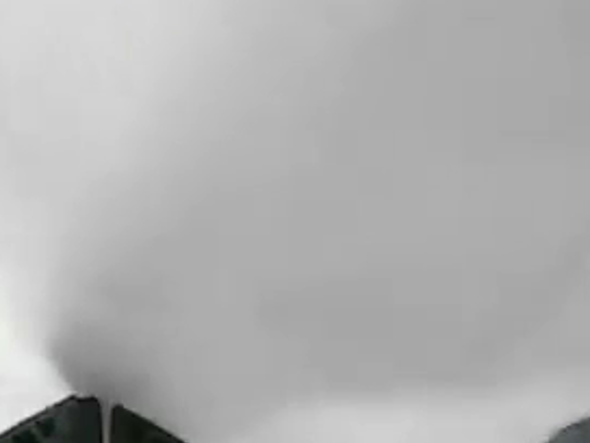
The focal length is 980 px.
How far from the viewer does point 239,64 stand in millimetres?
117

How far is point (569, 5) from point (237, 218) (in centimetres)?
4.7

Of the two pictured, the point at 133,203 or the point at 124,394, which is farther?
the point at 124,394

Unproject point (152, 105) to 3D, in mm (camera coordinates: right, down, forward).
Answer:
(-17, -14, 120)

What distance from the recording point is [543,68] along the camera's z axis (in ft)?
0.38

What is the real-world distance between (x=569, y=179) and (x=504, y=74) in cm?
1.7

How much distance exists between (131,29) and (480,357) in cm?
6.8

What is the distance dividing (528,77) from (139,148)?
0.154 feet

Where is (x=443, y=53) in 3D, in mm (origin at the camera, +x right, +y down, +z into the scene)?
(17, -19, 116)

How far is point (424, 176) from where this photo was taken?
0.13m

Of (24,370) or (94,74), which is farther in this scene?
(24,370)

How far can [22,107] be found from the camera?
0.395 feet

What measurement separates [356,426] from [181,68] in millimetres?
65

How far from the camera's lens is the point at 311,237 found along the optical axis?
0.13 m

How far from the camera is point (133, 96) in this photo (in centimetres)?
12.0

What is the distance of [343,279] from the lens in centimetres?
13.5

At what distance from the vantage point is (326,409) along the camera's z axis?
5.91 inches

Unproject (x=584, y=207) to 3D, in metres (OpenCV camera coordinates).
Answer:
(0.036, -0.002, 0.128)

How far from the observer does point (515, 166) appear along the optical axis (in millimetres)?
124
